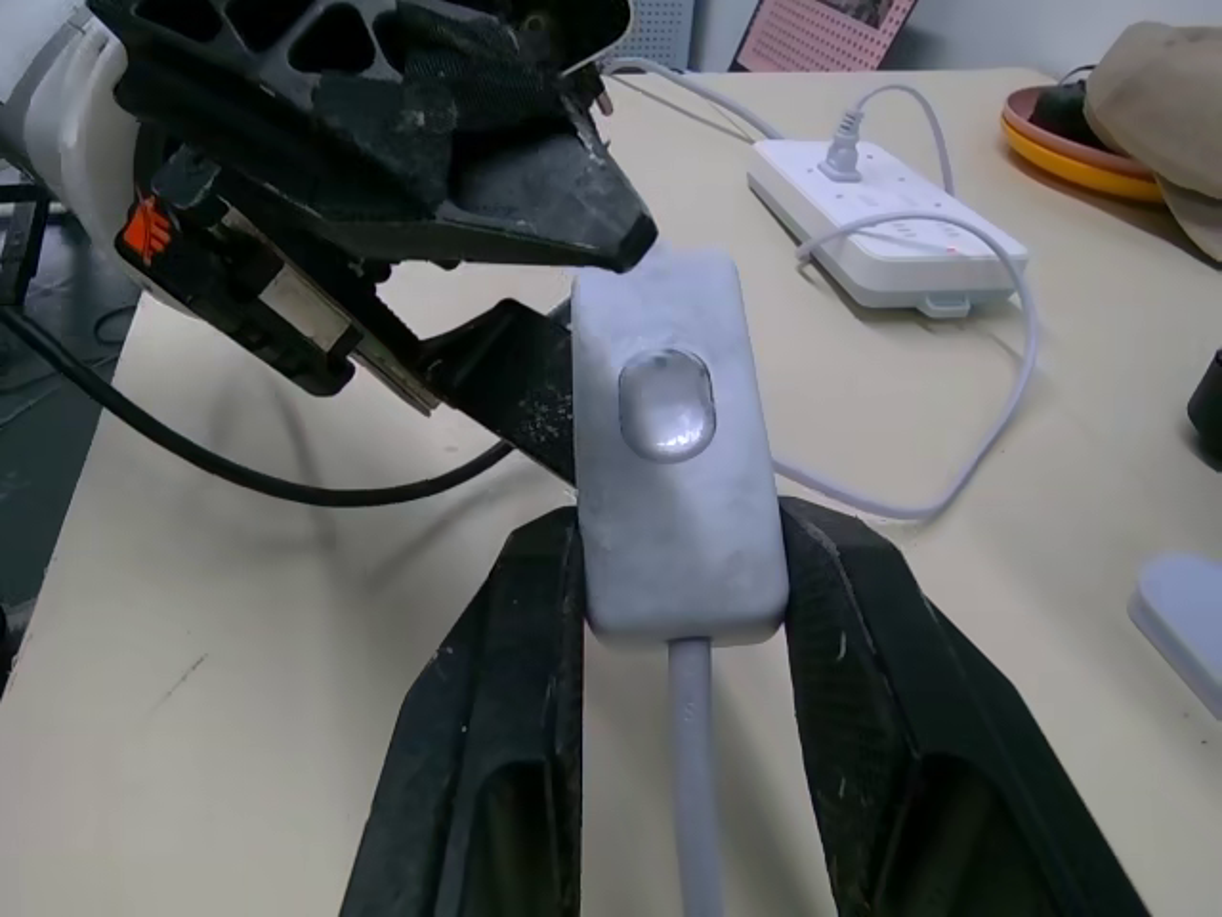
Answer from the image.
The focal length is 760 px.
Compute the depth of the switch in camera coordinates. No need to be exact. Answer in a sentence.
The switch sits about 0.09 metres away.
